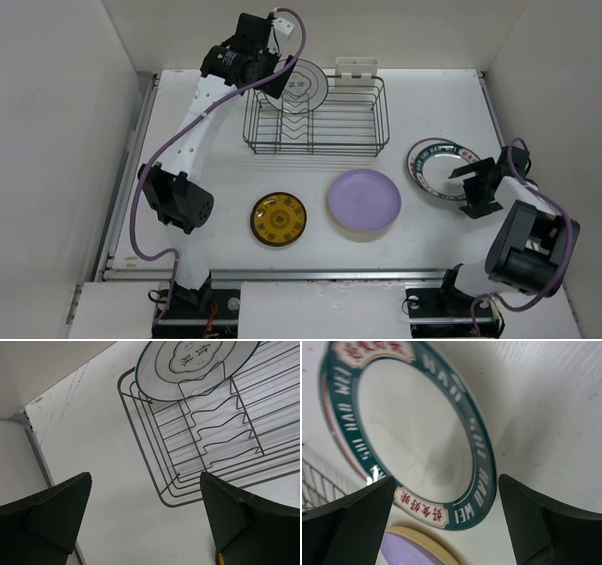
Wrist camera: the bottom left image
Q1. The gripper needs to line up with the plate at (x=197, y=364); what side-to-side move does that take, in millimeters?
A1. 86 millimetres right.

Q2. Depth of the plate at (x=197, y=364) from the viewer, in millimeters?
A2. 315 millimetres.

